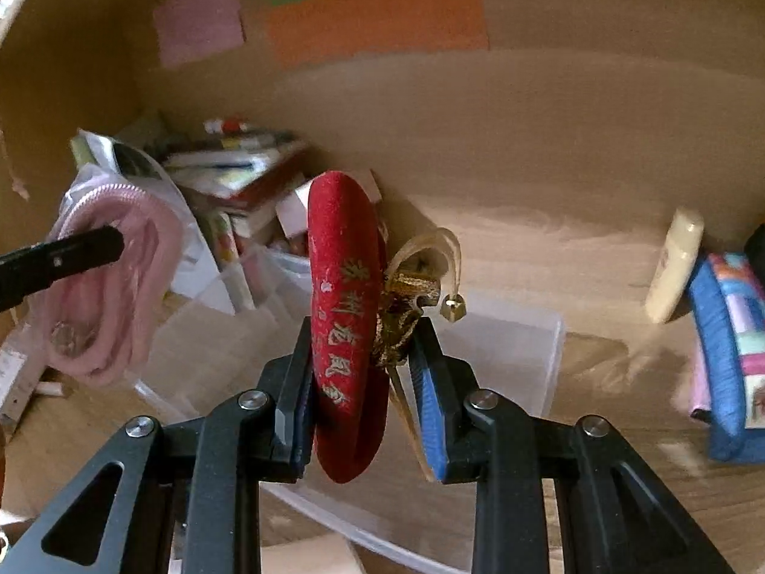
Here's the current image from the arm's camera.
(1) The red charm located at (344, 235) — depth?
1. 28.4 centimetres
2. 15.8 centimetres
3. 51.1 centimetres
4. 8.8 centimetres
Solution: 4.
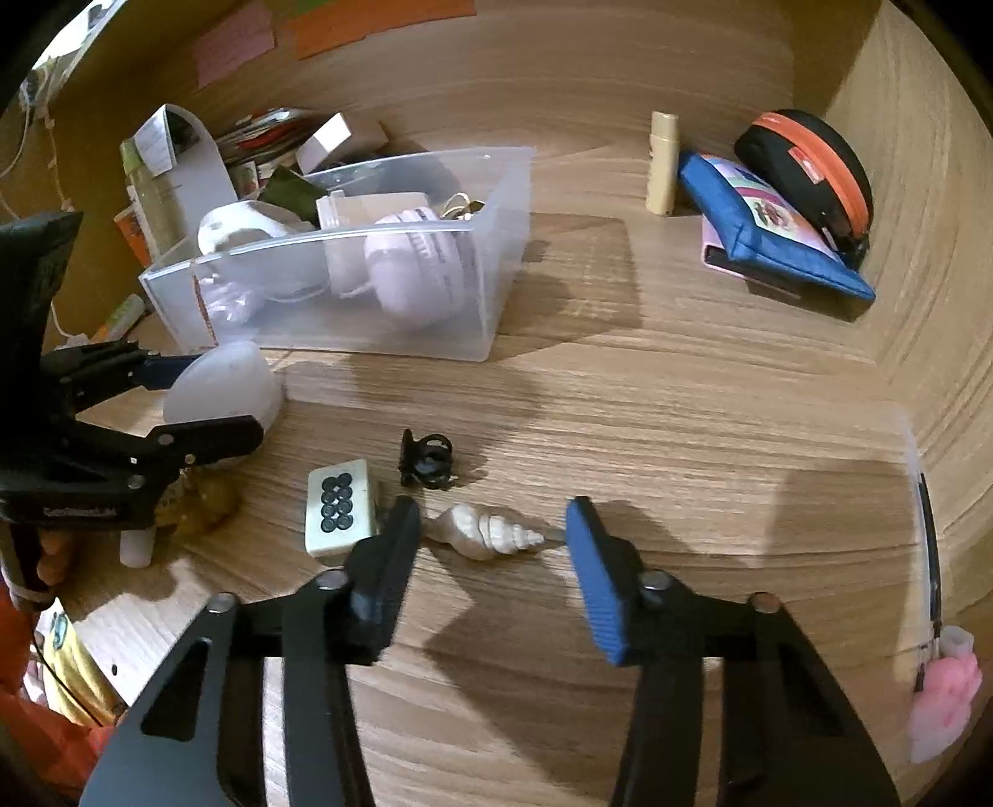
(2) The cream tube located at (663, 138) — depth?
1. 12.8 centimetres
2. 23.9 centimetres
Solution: 2.
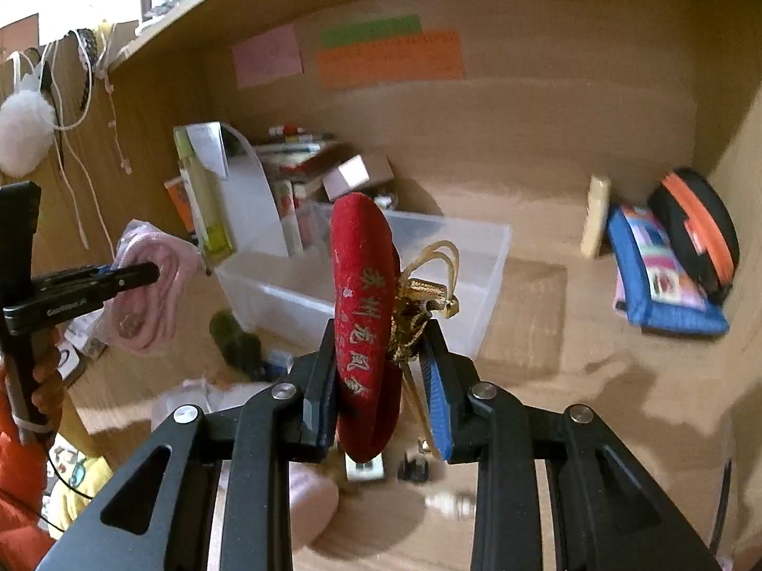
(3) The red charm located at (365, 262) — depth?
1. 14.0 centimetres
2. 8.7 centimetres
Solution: 2.
